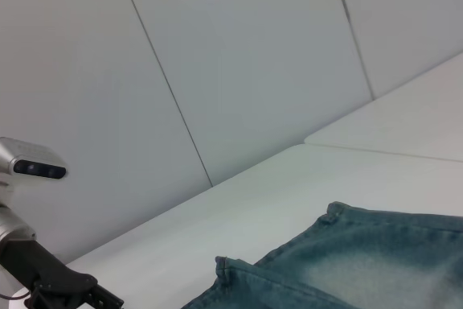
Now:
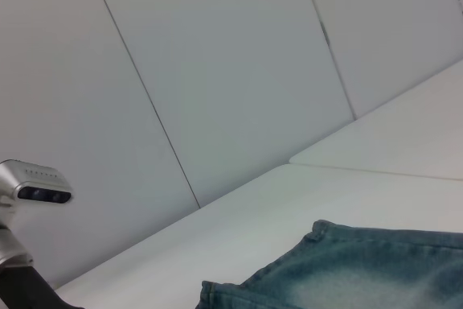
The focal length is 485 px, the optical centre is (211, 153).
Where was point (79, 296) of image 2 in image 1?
[91, 271]
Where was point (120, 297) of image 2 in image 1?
[132, 273]
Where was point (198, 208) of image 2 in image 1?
[210, 186]
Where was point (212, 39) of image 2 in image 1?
[229, 15]
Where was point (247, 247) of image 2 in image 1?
[260, 227]
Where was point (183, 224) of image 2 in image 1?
[195, 203]
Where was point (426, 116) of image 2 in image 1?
[447, 98]
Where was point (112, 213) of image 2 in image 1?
[124, 190]
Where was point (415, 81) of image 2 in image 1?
[437, 62]
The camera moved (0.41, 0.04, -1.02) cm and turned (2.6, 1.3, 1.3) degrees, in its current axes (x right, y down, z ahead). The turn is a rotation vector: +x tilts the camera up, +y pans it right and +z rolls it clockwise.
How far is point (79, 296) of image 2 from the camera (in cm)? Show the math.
In image 1: (91, 271)
Lens distortion: small
Corrected for the turn = (91, 271) rotated by (-2.6, -1.3, -1.3) degrees = (81, 298)
Shift in x = 81 - 79 = 2 px, too small to triangulate
Estimated depth ≈ 75.1 cm
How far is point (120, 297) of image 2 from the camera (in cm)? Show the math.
In image 1: (132, 273)
Lens distortion: small
Corrected for the turn = (132, 273) rotated by (-2.6, -1.3, -1.3) degrees = (123, 299)
Shift in x = 123 - 120 = 3 px, too small to triangulate
Estimated depth ≈ 68.4 cm
